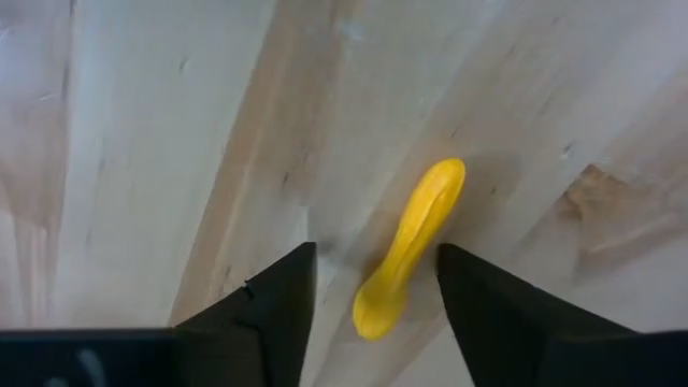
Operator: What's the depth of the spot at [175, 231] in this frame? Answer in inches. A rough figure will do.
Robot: about 4 inches
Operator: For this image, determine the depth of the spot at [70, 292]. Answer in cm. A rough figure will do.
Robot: about 13 centimeters
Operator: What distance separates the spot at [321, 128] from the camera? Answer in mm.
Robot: about 93 millimeters
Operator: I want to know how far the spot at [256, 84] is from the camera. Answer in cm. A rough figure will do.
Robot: about 9 centimeters
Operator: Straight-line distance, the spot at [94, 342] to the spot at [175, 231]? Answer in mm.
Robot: about 85 millimeters
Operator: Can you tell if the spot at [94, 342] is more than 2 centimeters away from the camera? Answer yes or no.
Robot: yes
